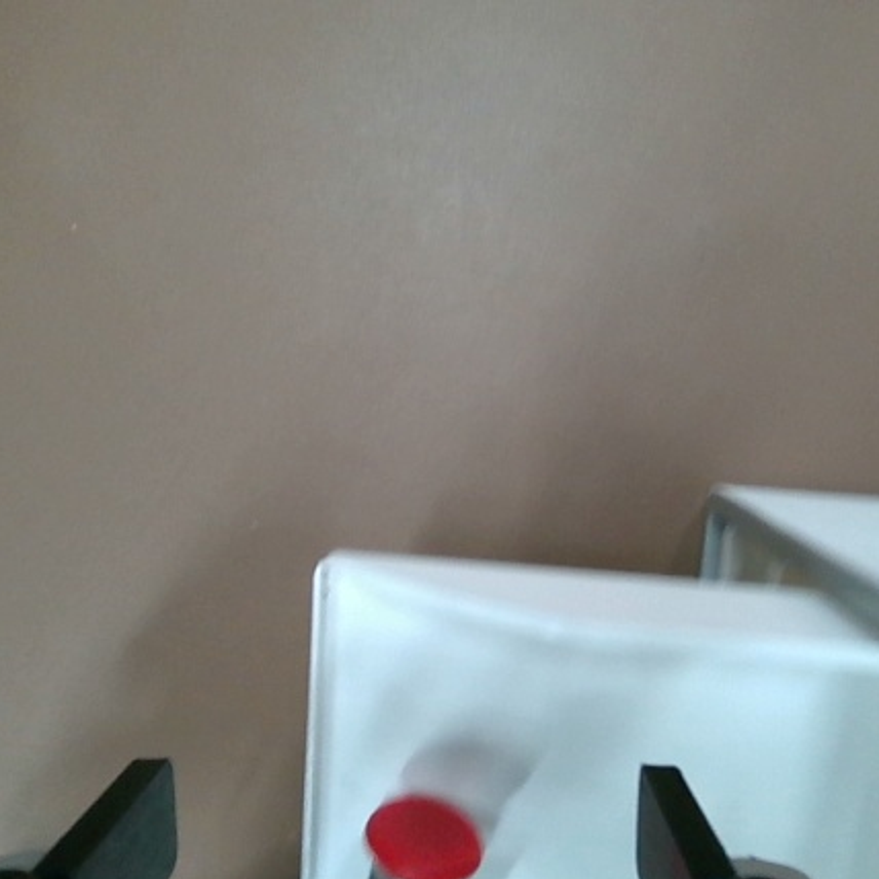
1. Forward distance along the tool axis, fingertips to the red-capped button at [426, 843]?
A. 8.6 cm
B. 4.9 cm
A. 8.6 cm
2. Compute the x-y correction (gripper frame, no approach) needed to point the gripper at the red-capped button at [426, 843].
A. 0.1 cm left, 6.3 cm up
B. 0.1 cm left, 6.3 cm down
B. 0.1 cm left, 6.3 cm down
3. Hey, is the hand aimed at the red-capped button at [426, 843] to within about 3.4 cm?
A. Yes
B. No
B. No
